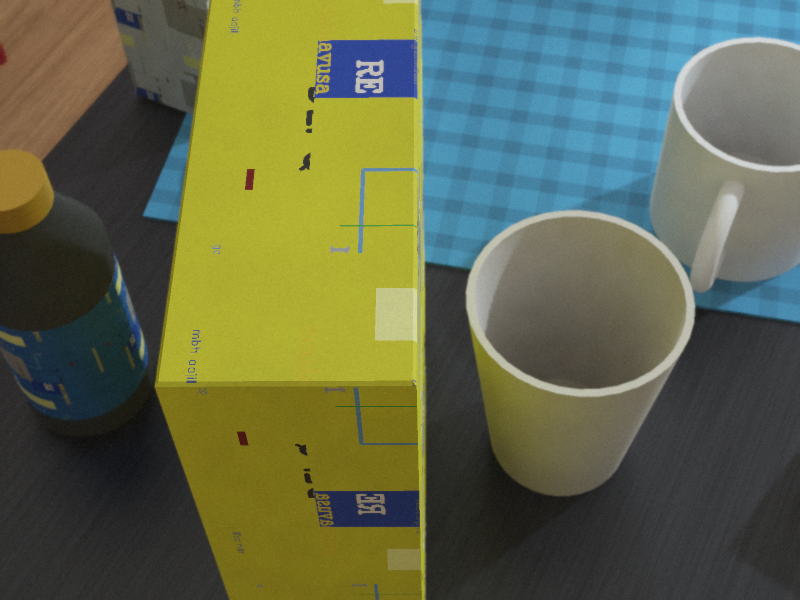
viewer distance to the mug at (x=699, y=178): 0.564 meters
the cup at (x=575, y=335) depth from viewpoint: 0.550 meters
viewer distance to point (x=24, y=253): 0.476 meters
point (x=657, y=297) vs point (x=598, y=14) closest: Point (x=657, y=297)
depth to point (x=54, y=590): 0.525 meters
